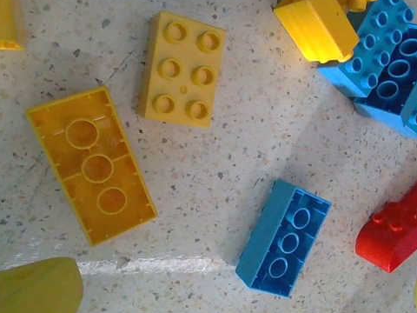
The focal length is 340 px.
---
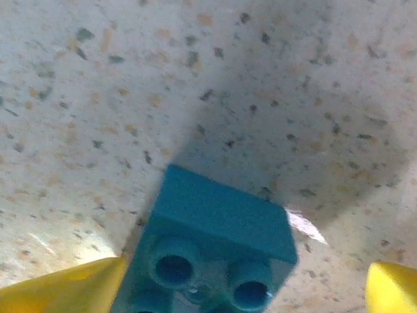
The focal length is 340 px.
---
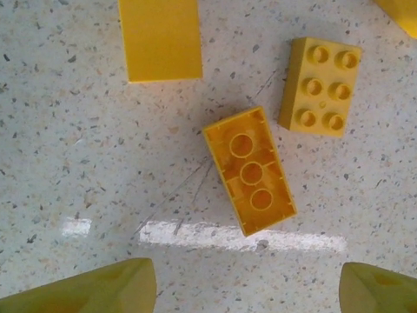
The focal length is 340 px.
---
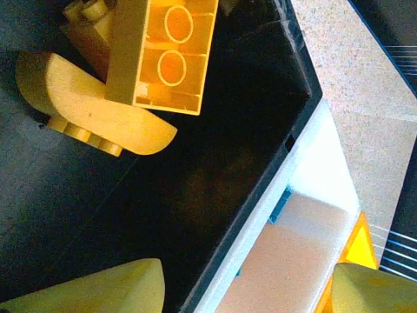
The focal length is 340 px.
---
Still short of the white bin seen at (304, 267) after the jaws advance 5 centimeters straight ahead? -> Yep
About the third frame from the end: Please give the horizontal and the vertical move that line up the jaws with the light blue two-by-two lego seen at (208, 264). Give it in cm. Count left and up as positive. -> +0.8, +2.1
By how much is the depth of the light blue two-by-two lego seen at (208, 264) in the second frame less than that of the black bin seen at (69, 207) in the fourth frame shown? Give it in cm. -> 9.1
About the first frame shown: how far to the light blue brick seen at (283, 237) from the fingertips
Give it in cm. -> 10.7
